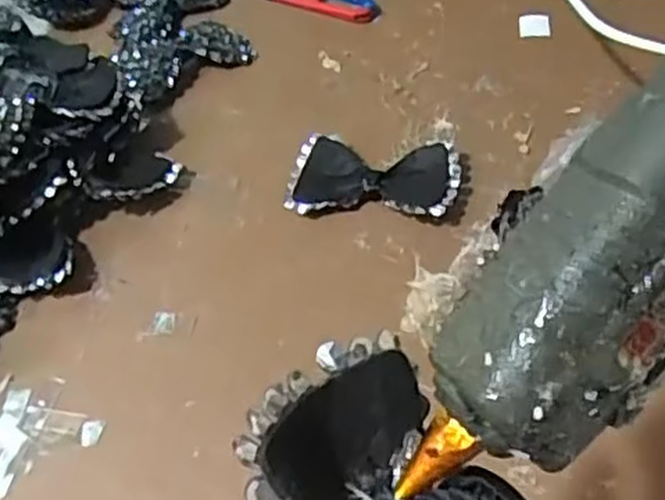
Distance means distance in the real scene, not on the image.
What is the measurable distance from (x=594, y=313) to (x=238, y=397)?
0.797 ft

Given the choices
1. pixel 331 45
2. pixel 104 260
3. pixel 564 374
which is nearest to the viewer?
pixel 564 374

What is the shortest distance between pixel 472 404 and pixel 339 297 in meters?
0.238

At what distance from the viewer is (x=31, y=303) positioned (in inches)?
17.12

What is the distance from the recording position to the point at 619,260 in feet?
0.558

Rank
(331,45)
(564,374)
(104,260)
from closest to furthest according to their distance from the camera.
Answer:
(564,374)
(104,260)
(331,45)

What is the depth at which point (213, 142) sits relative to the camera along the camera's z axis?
0.491m

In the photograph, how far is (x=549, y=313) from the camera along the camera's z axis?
172mm

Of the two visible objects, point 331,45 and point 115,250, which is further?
point 331,45

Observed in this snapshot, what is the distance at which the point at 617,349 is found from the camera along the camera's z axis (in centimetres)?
17.4

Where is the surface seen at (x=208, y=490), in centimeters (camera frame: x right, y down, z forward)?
(-5.3, 10.5, 36.1)

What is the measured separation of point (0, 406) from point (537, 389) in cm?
31.0

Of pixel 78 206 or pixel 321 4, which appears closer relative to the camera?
pixel 78 206

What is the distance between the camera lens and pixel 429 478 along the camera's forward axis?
190mm

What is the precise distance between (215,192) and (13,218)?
10.9cm

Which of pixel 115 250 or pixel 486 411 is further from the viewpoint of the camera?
pixel 115 250

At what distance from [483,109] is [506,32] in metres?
0.073

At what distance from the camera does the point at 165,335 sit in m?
0.409

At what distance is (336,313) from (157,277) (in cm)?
10.1

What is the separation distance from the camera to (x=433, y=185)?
0.431 m

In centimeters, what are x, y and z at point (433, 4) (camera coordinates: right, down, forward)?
(7.3, -17.6, 54.9)

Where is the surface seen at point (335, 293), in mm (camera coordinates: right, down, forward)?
(2, 22, 416)

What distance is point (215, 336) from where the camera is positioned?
1.331 feet
